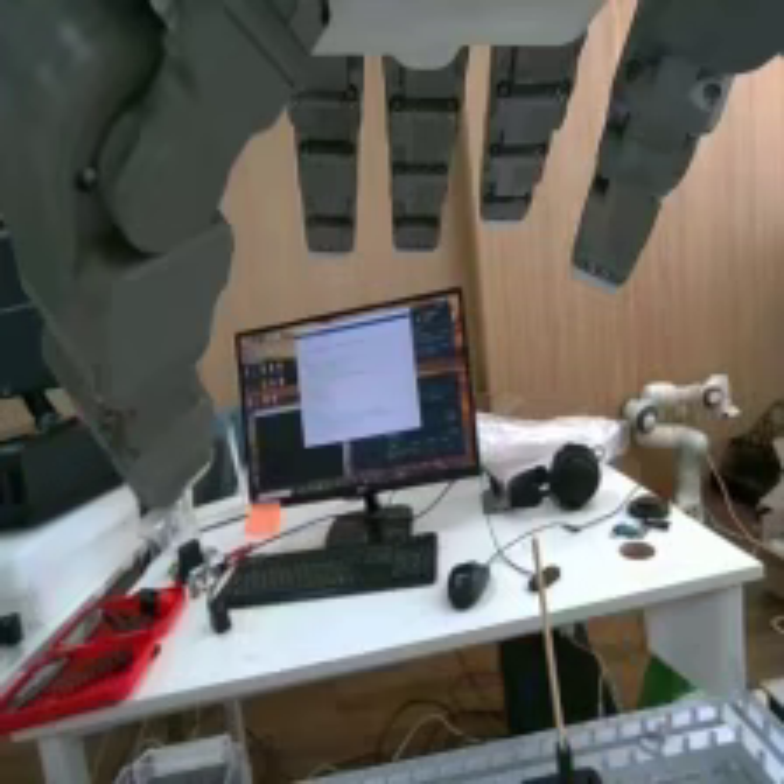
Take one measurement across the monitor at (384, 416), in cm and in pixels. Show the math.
True size ≈ 53.9 cm
Edge pixels: (245, 432), (474, 407)
Size in pixels = √((474 − 245)² + (432 − 407)²) = 230 px
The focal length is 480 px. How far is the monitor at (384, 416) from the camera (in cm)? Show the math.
Depth = focal length × true size / size in pixels = 480 × 53.9 / 230 = 112.5 cm
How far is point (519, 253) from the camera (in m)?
2.48
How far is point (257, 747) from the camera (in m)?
1.80
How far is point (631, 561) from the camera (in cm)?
83.0
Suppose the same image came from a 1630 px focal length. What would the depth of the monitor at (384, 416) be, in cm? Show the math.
Depth = focal length × true size / size in pixels = 1630 × 53.9 / 230 = 382.0 cm
